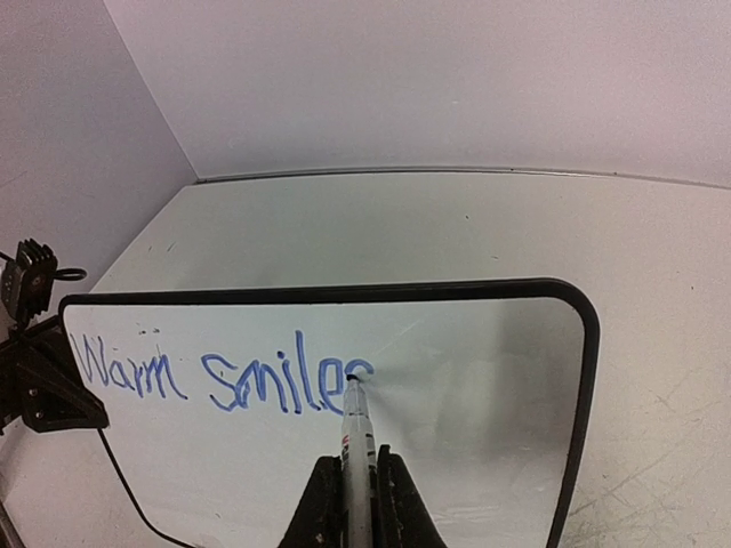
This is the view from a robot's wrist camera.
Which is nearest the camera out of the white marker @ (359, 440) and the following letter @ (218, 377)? Should be the white marker.
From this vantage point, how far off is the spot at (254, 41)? Depth: 21.1 inches.
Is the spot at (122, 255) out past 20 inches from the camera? yes
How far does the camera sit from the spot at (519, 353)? 5.1 inches from the camera.
